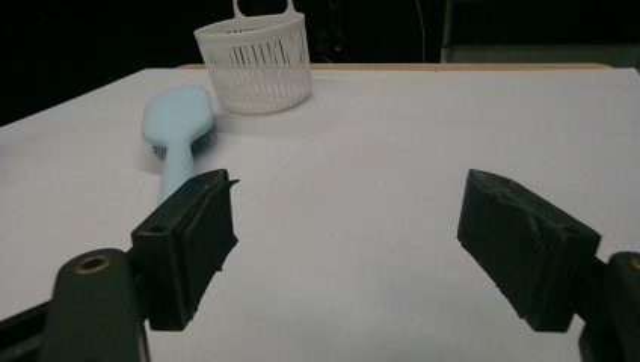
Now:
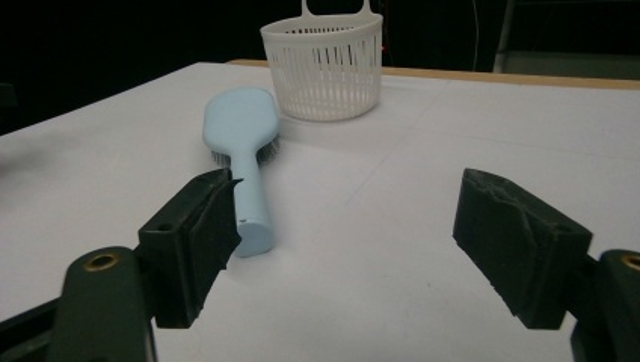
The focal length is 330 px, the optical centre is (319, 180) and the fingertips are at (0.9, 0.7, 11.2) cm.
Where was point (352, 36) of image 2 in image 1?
[278, 33]
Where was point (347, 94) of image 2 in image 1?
[282, 88]
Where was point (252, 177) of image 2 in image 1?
[185, 165]
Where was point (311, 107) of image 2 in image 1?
[248, 102]
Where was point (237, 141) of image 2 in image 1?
[173, 133]
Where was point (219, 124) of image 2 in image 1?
[157, 120]
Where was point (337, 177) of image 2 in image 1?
[266, 160]
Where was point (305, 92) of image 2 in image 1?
[244, 89]
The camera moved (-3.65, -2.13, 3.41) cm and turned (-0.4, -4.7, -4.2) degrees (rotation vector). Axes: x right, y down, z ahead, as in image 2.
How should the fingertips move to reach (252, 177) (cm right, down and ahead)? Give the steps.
Match in image 1: (185, 165)
Lens distortion: small
Without the rotation = (185, 165) rotated by (0.4, 4.7, 4.2) degrees = (217, 155)
Disparity in x = 217 - 252 = -35 px
Pixels from centre = 217 - 319 = -102 px
Depth = (focal length · move right - pixels from centre · move ahead) / disparity = (330 · (-3.65) - (-102) · 3.41) / (-35) = (-1204.5 - (-347.82)) / (-35) = -856.68 / (-35) = 24.5 cm
Right of the camera = (x - centre x) · depth / focal length = (252 - 319) · 24.5 / 330 = -5.0 cm
Down from the camera = (y - centre y) · depth / focal length = (177 - 180) · 24.5 / 330 = -0.2 cm
From the fingertips = (right, down, depth) - fingertips = (-5.0, -0.2, 24.5) - (0.9, 0.7, 11.2) = (-5.9, -0.9, 13.3) cm
Between the fingers? no
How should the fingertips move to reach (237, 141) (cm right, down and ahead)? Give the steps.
Match in image 1: (173, 133)
Lens distortion: small
Without the rotation = (173, 133) rotated by (0.4, 4.7, 4.2) degrees = (208, 123)
Disparity in x = 208 - 237 = -29 px
Pixels from centre = 208 - 319 = -111 px
Depth = (focal length · move right - pixels from centre · move ahead) / disparity = (330 · (-3.65) - (-111) · 3.41) / (-29) = (-1204.5 - (-378.51)) / (-29) = -825.99 / (-29) = 28.5 cm
Right of the camera = (x - centre x) · depth / focal length = (237 - 319) · 28.5 / 330 = -7.1 cm
Down from the camera = (y - centre y) · depth / focal length = (141 - 180) · 28.5 / 330 = -3.4 cm
From the fingertips = (right, down, depth) - fingertips = (-7.1, -3.4, 28.5) - (0.9, 0.7, 11.2) = (-8.0, -4.1, 17.3) cm
Between the fingers? no
